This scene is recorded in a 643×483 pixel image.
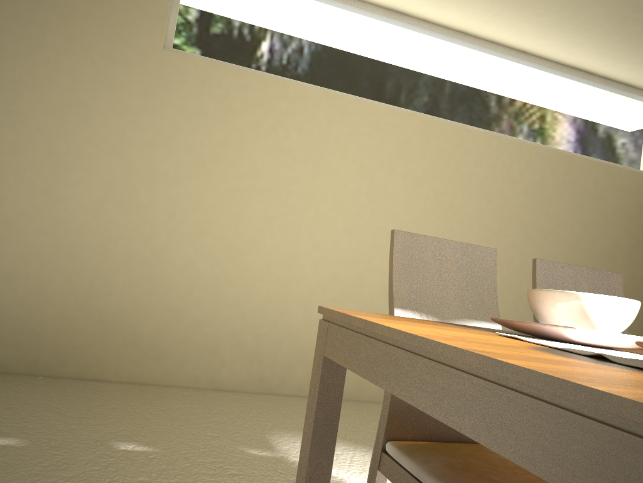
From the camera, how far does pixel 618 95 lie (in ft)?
16.6

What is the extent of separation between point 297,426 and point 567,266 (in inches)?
75.6

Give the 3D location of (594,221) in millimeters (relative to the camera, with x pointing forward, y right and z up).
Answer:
(4804, 2359, 176)

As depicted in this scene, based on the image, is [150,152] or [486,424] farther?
[150,152]

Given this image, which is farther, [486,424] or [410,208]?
[410,208]

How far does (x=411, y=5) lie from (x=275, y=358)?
2816mm

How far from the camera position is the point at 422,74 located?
175 inches

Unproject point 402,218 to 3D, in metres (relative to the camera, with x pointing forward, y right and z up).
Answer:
(4.23, 0.61, 0.17)

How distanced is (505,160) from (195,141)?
2473 mm

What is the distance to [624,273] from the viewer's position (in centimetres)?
490

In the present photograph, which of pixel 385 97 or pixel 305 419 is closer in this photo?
pixel 305 419

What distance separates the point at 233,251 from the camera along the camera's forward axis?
151 inches

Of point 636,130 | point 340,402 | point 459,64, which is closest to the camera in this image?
point 340,402

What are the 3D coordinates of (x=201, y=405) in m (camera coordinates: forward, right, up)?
(3.34, -0.72, -0.98)

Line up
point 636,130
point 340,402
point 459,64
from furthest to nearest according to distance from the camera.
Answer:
point 636,130
point 459,64
point 340,402

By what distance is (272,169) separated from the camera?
393 centimetres

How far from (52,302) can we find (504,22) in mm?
3795

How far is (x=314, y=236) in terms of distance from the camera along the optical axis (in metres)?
4.02

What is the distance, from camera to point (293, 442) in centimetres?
287

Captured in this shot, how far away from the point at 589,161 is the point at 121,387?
411 cm

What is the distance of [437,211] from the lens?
433 centimetres

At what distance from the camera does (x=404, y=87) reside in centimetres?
439

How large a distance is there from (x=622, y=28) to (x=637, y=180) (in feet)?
4.79
